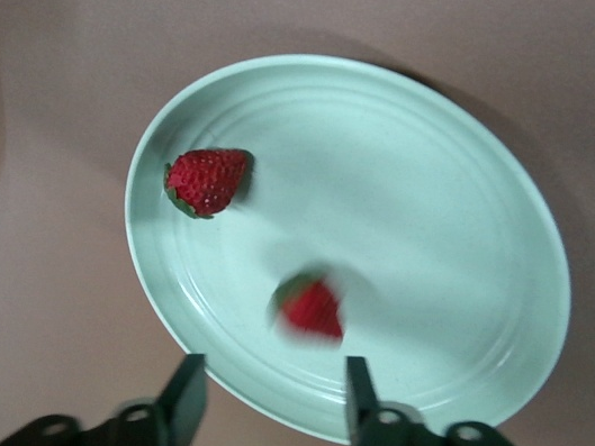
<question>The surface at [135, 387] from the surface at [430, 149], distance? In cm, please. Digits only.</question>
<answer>30</answer>
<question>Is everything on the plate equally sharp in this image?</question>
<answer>No, the strawberry nearer the gripper is blurred, while the other one is fairly sharp.</answer>
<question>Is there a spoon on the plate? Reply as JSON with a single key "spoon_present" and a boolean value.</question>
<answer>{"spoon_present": false}</answer>
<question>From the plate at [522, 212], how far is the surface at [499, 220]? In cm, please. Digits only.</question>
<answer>1</answer>
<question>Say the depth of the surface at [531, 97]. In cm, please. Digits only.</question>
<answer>15</answer>
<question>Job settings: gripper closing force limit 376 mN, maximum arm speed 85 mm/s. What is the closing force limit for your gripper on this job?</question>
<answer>The gripper closing force limit is 376 mN.</answer>
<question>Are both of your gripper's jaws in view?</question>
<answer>Yes, both are visible.</answer>
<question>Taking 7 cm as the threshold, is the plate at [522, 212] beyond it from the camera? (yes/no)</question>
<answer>Yes.</answer>
